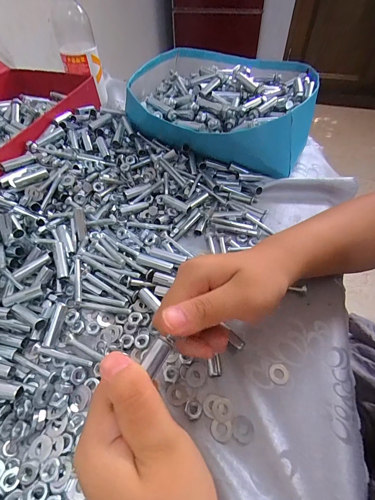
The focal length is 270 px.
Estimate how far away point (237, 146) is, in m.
0.405
